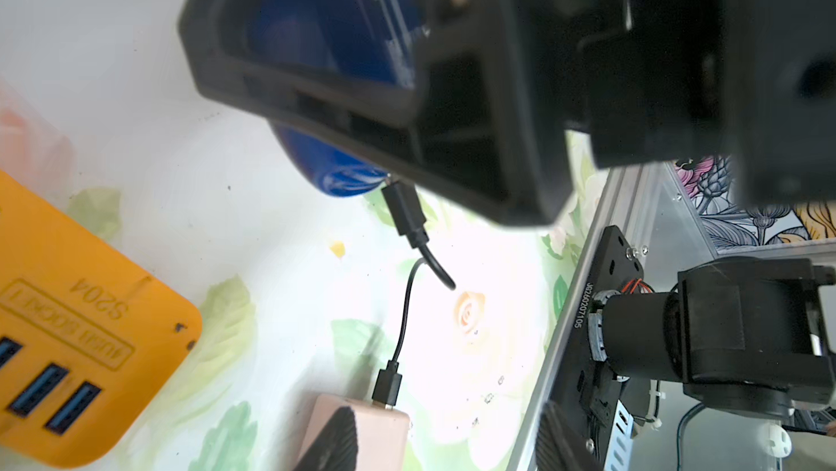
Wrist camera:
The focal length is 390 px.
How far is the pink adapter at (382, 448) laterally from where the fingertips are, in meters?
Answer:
For the pink adapter at (382, 448): 0.029 meters to the left.
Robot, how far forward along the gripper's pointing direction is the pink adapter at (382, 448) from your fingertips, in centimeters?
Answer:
4.1 centimeters more.
